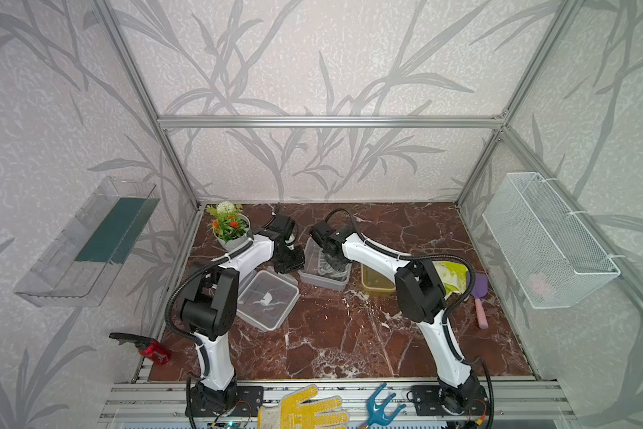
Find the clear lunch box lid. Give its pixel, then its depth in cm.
(268, 300), 94.4 cm
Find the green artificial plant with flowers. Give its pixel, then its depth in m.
(228, 223), 0.943 m
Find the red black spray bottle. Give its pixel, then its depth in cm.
(152, 350), 75.1 cm
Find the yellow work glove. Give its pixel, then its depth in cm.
(296, 425), 71.1 cm
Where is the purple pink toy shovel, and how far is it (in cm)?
(479, 290), 95.7 cm
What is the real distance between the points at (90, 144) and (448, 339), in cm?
98.5
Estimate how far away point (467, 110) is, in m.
0.96
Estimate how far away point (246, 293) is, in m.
0.95
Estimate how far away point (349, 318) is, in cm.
90.0
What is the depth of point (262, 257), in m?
0.67
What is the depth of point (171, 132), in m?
1.01
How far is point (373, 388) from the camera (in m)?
0.79
